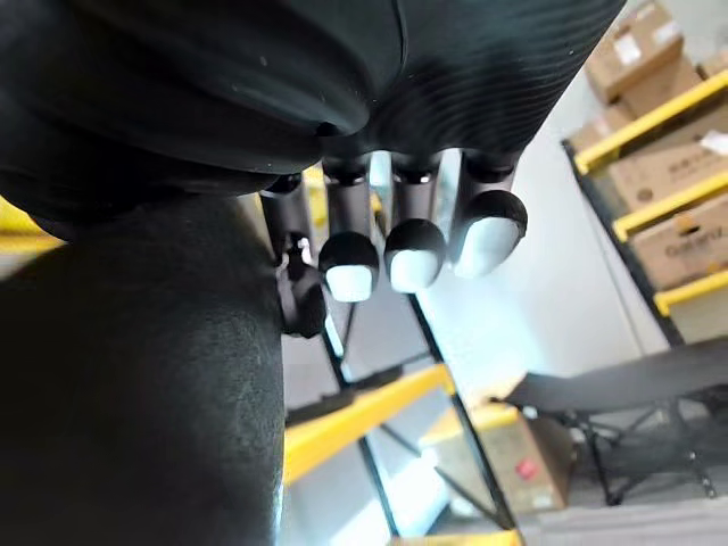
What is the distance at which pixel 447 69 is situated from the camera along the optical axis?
0.063 metres

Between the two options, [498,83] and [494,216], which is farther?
[494,216]

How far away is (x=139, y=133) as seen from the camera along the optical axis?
0.054 m

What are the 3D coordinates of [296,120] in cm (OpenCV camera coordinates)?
(-1.1, -3.1, 6.3)

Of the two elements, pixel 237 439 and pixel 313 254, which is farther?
pixel 313 254

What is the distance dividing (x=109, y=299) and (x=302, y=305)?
54 millimetres

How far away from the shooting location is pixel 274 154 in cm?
6.7

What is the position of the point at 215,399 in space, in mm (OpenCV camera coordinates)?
(-33, 27, 81)

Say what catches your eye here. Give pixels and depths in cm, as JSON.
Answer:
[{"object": "housing", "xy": [138, 398], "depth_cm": 5.8}]

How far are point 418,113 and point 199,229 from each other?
0.198 ft

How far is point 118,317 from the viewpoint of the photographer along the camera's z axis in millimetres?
66

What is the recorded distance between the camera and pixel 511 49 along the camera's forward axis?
6.1 cm

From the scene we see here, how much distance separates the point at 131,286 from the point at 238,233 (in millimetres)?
31

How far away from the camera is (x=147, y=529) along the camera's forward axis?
6.8 cm

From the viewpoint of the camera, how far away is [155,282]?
0.085 m

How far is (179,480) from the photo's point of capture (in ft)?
0.222

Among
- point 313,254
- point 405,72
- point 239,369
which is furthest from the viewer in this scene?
point 313,254

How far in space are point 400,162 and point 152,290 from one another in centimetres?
7.4
